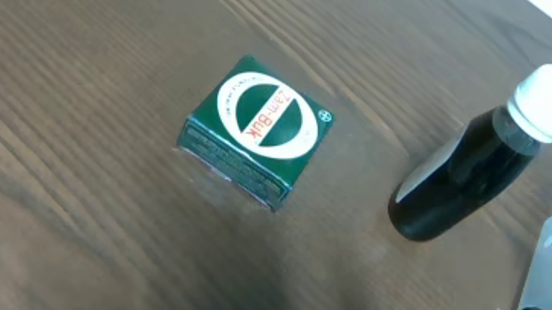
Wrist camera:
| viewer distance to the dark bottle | 236 mm |
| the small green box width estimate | 59 mm |
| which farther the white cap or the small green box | The small green box |
